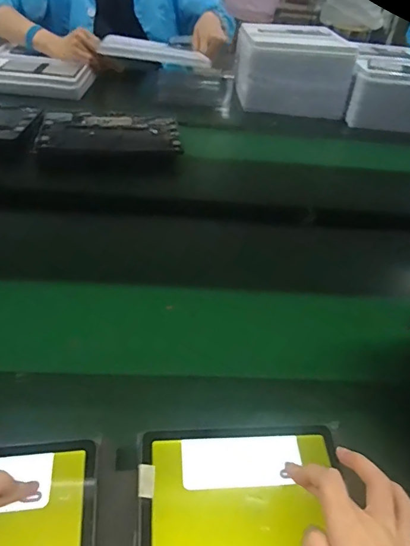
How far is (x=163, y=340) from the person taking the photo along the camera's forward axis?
0.499m

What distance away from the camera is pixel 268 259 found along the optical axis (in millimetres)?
715

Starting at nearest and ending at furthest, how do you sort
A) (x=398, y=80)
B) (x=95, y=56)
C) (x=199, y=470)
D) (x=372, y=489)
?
(x=372, y=489) < (x=199, y=470) < (x=398, y=80) < (x=95, y=56)

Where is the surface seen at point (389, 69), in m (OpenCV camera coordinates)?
(0.412, -0.455, 0.965)

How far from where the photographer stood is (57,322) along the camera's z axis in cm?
47.9

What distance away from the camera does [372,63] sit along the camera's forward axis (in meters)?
0.980

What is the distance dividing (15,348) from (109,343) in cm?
9.6

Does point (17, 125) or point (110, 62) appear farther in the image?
point (110, 62)

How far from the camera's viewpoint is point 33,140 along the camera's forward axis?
753 millimetres

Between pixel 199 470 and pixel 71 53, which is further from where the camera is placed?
pixel 71 53

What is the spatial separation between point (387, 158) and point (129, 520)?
92.5 cm

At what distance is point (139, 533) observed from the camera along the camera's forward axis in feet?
1.033

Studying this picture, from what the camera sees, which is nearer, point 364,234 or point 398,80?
point 364,234

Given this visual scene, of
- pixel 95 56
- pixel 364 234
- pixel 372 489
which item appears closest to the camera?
pixel 372 489

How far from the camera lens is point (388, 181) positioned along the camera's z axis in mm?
891

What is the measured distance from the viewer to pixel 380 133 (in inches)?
39.27

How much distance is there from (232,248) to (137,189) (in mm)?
222

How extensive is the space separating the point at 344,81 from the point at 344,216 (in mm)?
438

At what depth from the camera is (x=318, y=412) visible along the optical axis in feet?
1.444

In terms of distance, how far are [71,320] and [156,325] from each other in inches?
3.82

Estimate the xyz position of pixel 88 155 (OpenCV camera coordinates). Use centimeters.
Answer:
(-20.2, -20.4, 75.2)

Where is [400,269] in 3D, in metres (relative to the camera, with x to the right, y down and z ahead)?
(0.321, -0.006, 0.708)

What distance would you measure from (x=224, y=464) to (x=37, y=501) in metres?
0.145
